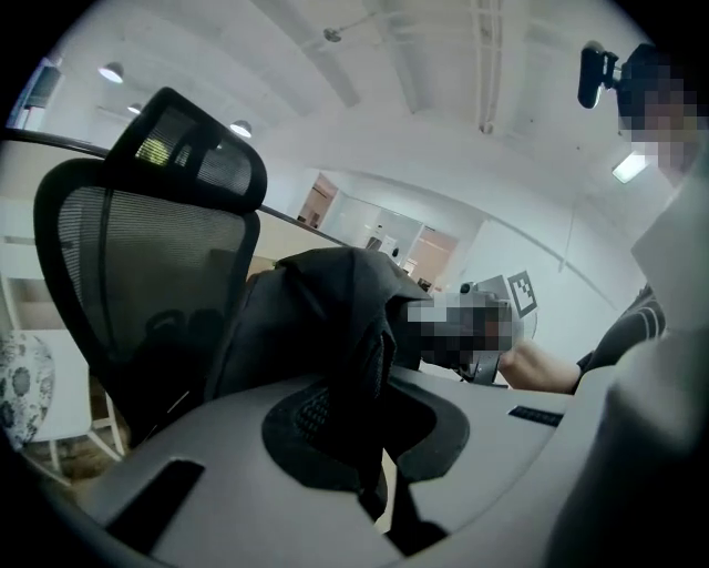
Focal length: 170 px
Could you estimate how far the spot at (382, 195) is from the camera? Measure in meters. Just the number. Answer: 3.47
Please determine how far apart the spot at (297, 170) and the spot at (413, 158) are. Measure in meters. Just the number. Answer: 2.36
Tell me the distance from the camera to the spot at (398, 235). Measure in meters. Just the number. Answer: 3.94
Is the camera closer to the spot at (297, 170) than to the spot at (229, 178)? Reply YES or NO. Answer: NO
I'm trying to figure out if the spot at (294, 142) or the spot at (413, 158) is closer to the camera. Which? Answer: spot at (413, 158)
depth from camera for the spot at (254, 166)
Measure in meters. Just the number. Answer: 0.32
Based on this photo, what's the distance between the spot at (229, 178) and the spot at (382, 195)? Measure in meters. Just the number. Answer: 3.73
